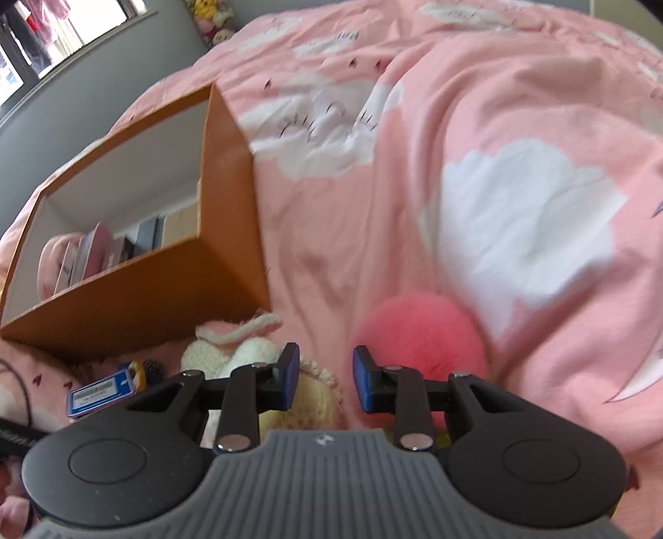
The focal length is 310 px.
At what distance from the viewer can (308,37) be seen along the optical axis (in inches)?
21.62

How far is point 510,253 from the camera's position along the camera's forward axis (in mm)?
135

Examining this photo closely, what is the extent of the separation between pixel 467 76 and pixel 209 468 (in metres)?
0.267

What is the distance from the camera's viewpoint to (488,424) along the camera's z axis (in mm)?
58

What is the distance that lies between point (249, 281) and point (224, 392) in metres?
0.137

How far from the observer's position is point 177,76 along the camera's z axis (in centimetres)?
69.2

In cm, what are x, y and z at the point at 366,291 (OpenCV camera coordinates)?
(2.6, 0.8, 20.4)

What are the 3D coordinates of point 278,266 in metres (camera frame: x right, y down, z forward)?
(-0.041, -0.010, 0.263)

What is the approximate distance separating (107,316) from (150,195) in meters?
0.229

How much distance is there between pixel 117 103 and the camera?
48.80 inches

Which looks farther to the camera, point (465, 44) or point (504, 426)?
point (465, 44)

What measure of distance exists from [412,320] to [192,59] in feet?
7.779

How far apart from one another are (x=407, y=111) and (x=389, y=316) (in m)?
0.203

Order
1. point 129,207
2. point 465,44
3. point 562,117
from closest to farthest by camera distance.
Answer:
point 562,117, point 465,44, point 129,207

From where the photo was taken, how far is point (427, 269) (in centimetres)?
19.1

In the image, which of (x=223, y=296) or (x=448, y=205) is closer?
(x=448, y=205)

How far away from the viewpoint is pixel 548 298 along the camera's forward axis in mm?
115

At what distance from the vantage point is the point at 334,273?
0.230 meters

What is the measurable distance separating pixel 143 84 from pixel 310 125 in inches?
70.16

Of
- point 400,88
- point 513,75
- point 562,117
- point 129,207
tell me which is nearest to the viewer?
point 562,117

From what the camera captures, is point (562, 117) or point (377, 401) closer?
point (377, 401)

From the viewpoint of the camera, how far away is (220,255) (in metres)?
0.175

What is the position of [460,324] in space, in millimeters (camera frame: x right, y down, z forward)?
(66, 23, 143)
